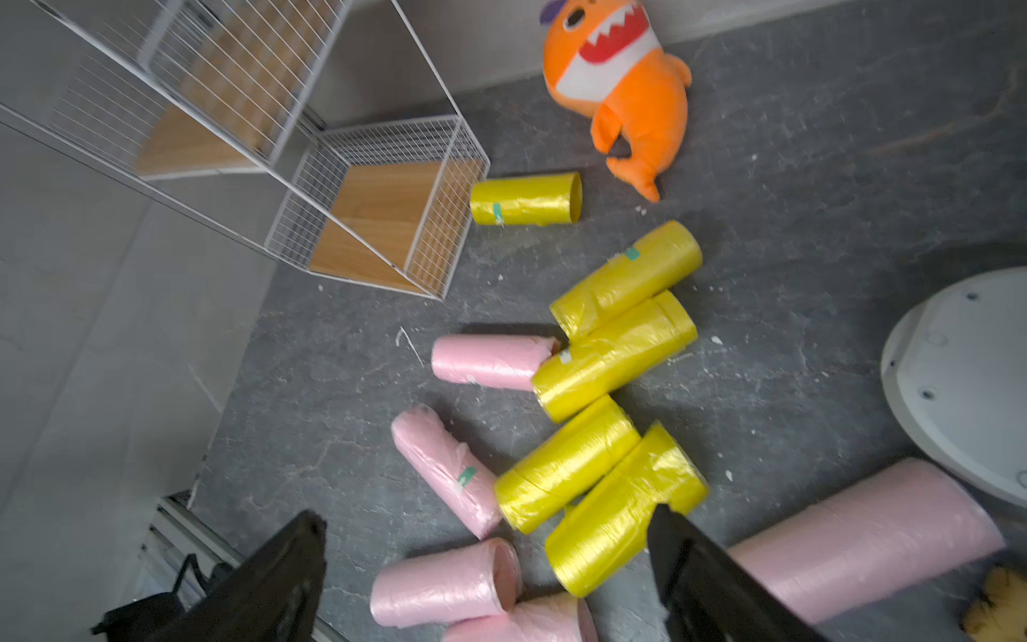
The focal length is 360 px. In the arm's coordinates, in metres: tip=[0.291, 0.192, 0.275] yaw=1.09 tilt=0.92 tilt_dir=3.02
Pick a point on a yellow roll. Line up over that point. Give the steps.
Yellow roll: at (565, 466)
Spot straight below the gripper: (615, 493)
Error right in the image ~ -0.040 m
Error up in the image ~ 0.019 m
Image right, in the arm's axes = (cos(yaw), sin(yaw)) = (cos(1.09), sin(1.09)) = (0.462, 0.887)
Image up, in the arm's axes = (-sin(yaw), cos(yaw)) = (-0.887, 0.462)
Move = error right * image right + error up * image up = -0.040 * (0.462, 0.887) + 0.019 * (-0.887, 0.462) = (-0.035, -0.027) m
Goal = tip + move = (0.291, 0.192) + (-0.035, -0.027) = (0.256, 0.165) m
Distance to move = sqrt((-0.035)**2 + (-0.027)**2) = 0.044 m
Already lined up (within 0.02 m)? 0.044 >= 0.02, so no
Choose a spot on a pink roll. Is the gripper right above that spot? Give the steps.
Pink roll: at (900, 527)
Spot straight below the gripper: (615, 493)
Error right in the image ~ 0.166 m
Error up in the image ~ -0.014 m
Image right, in the arm's axes = (cos(yaw), sin(yaw)) = (cos(1.09), sin(1.09)) = (0.462, 0.887)
Image up, in the arm's axes = (-sin(yaw), cos(yaw)) = (-0.887, 0.462)
Move = error right * image right + error up * image up = 0.166 * (0.462, 0.887) + (-0.014) * (-0.887, 0.462) = (0.089, 0.141) m
Goal = tip + move = (0.291, 0.192) + (0.089, 0.141) = (0.380, 0.333) m
Distance to move = sqrt(0.089**2 + 0.141**2) = 0.167 m
Lined up (within 0.02 m)? 0.167 >= 0.02, so no
